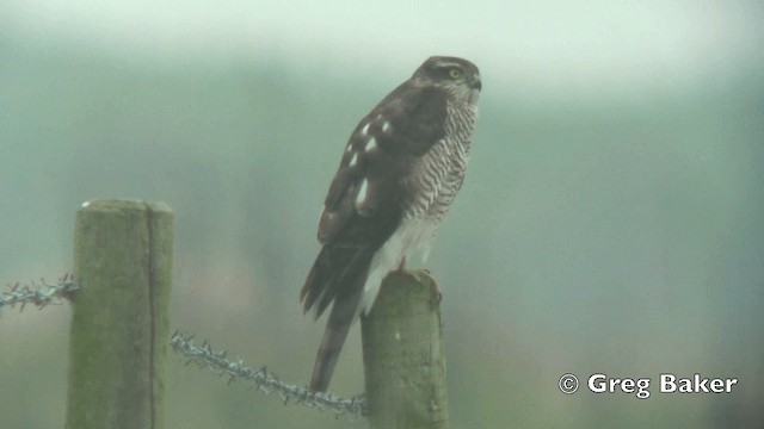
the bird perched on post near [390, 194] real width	10.9 cm
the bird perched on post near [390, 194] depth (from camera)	147.5 cm
